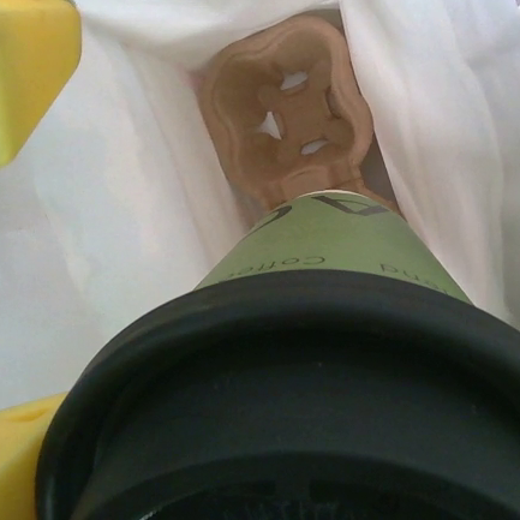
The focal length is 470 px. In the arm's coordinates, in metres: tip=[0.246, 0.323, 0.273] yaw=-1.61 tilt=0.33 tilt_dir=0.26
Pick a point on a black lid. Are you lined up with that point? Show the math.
Black lid: at (362, 395)
Going straight down, the gripper lands at: (351, 235)
Gap right in the picture ≈ 0.008 m
Gap up in the picture ≈ 0.020 m, after correcting for the viewing angle (in raw pixels, the point is below the landing spot)
Picture right, in the arm's axes = (cos(yaw), sin(yaw)) = (cos(-1.61), sin(-1.61)) = (-0.039, -0.999)
Picture up, in the arm's axes = (-sin(yaw), cos(yaw)) = (0.999, -0.039)
Move = gap right × picture right + gap up × picture up = 0.008 × (-0.039, -0.999) + 0.020 × (0.999, -0.039) = (0.020, -0.009) m
Goal = tip + move = (0.246, 0.323) + (0.020, -0.009) = (0.266, 0.314) m
Length of the move = √(0.020² + (-0.009)²) = 0.022 m
Lined up (within 0.02 m)? 0.022 ≥ 0.02, so no
